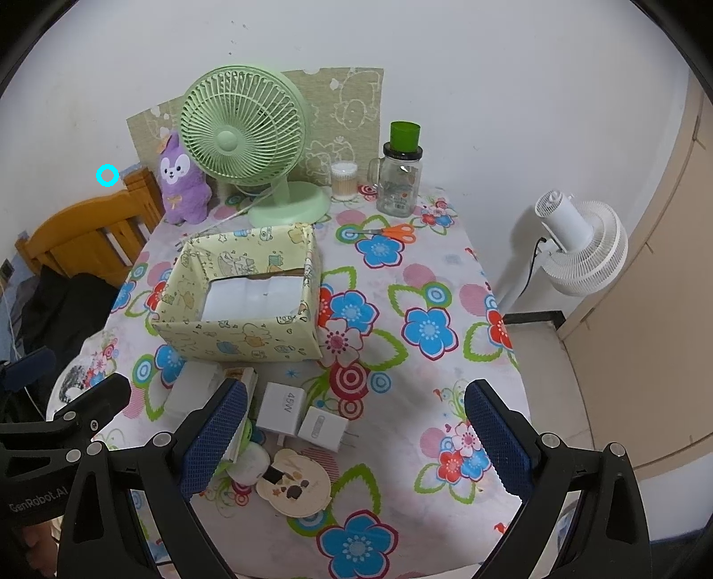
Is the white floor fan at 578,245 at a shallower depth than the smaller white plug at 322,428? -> No.
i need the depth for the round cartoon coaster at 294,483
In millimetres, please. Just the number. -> 246
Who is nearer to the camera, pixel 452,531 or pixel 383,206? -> pixel 452,531
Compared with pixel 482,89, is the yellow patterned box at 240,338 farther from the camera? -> No.
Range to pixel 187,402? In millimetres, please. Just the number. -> 262
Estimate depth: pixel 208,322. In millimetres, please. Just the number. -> 259
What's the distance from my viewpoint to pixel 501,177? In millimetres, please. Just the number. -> 589
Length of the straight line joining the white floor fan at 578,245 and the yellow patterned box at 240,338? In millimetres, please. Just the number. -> 746
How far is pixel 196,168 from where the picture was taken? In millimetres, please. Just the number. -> 459
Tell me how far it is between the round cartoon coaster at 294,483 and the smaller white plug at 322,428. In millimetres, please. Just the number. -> 72
